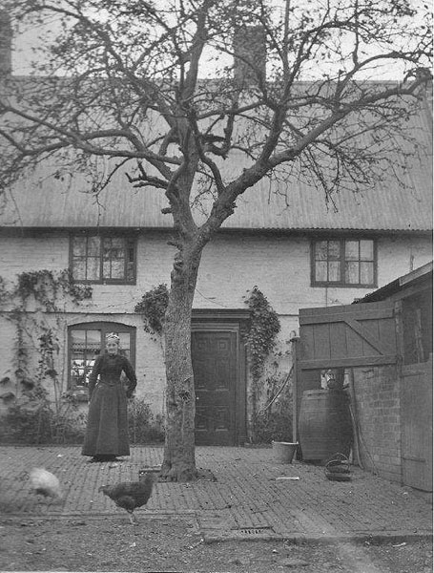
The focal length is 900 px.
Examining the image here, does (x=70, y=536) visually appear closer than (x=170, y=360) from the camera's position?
Yes

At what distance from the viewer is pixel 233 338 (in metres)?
17.6

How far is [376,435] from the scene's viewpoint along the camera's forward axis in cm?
1191

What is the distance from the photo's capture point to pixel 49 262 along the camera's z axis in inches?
682

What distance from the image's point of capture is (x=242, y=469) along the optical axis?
1242 cm

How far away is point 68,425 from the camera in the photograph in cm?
1661

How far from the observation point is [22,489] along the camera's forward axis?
9.75 metres

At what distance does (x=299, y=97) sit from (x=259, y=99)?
0.81 metres

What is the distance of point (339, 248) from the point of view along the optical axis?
17.8 meters

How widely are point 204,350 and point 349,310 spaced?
6795 mm

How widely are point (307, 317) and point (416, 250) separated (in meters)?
6.91

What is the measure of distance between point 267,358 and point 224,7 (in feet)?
30.0

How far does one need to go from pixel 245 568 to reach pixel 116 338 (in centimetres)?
539

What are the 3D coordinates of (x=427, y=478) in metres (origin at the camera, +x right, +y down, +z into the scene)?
(2.23, 2.04, 9.56)

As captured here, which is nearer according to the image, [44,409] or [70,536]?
[70,536]

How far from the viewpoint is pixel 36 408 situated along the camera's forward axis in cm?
1670

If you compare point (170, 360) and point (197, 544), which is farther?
point (170, 360)

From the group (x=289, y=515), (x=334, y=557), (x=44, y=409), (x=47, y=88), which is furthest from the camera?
(x=44, y=409)

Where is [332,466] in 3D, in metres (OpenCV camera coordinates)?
(1.55, 2.41, 12.12)

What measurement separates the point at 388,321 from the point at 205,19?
412 cm

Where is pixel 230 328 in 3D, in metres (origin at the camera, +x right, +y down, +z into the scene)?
(0.26, 0.81, 17.52)

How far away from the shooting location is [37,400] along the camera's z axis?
1678 cm

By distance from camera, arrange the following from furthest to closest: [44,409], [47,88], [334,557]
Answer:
[44,409] > [47,88] > [334,557]
